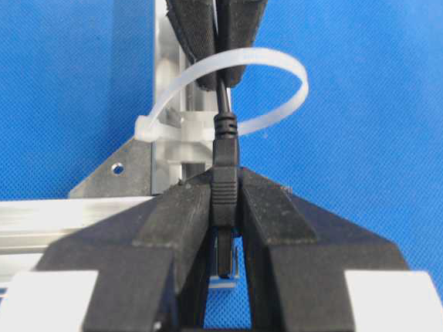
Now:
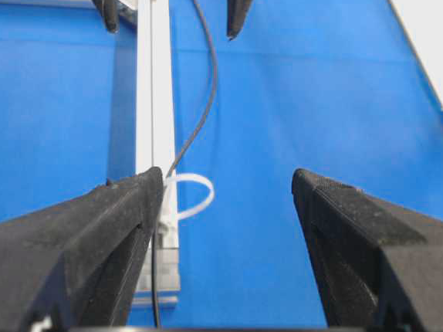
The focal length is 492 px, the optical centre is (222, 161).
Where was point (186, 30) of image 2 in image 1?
out of view
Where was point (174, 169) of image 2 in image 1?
hidden
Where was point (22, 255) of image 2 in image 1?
on the gripper
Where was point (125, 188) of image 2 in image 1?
on the gripper
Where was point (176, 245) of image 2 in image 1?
hidden
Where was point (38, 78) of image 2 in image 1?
out of view
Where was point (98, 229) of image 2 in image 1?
on the gripper
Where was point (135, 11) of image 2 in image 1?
out of view
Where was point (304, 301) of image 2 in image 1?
out of view
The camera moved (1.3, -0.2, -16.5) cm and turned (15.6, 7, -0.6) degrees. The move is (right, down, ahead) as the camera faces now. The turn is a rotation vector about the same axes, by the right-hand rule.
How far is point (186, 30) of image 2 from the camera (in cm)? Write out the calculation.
In image 1: out of view, so can't triangulate
Depth by eye ≈ 51.4 cm
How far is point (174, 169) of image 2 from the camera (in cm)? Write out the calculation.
In image 1: hidden, so can't triangulate
Depth by eye ≈ 38.3 cm
